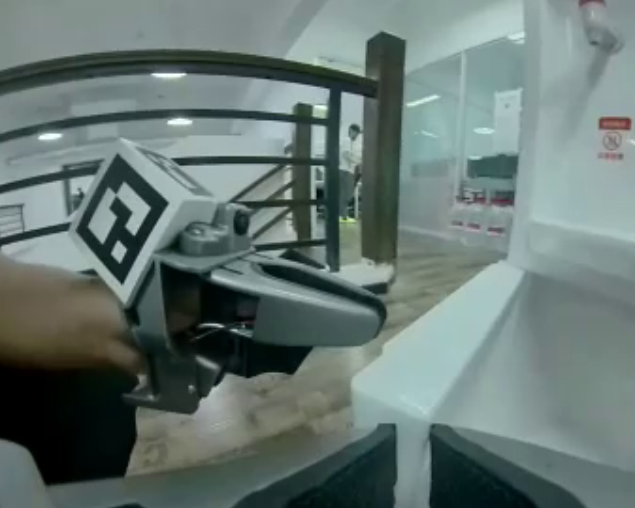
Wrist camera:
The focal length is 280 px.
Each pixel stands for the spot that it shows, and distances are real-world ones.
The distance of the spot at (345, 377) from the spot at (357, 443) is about 28 inches.
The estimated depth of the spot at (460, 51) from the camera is 111 inches.
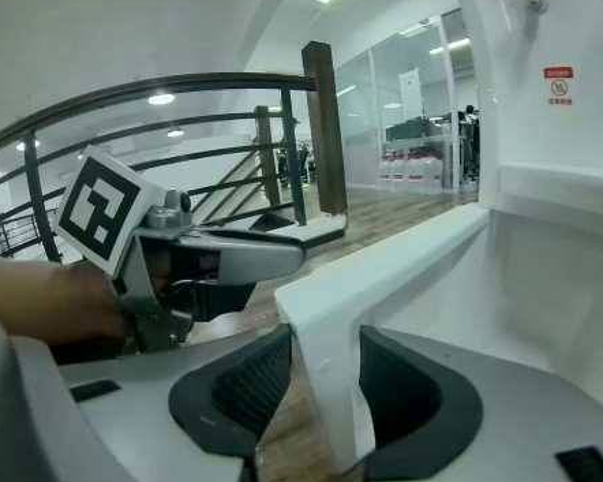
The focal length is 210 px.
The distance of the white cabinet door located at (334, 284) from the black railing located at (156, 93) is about 48 inches.
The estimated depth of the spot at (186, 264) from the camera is 6 inches.
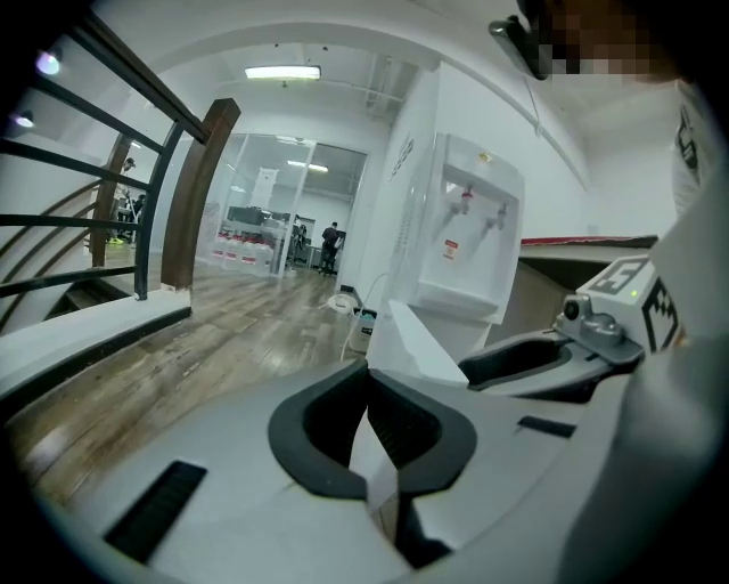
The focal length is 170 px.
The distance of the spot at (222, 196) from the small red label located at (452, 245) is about 137 inches.
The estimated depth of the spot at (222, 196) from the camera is 87 inches.
